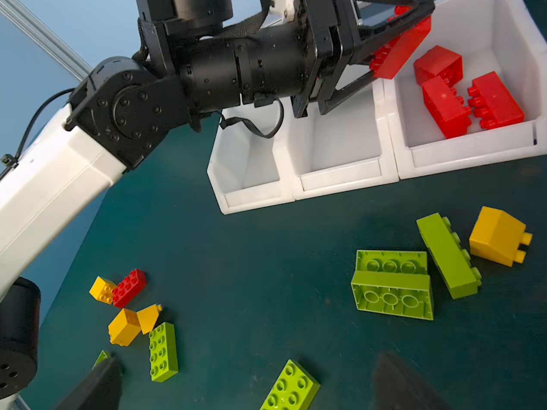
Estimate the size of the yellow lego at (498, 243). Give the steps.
True size ≈ 3.8 cm
Endpoints: (492, 260), (509, 215)
Size in pixels = √((509 - 492)² + (260 - 215)²) = 48 px
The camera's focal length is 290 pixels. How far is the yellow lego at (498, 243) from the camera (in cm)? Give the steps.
Depth = focal length · true size / size in pixels = 290 · 3.8 / 48 = 23.0 cm
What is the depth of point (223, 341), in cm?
37.7
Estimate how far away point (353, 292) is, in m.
0.313
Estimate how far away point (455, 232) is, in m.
0.284
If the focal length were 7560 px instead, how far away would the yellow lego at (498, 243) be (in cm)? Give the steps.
Depth = focal length · true size / size in pixels = 7560 · 3.8 / 48 = 598.5 cm
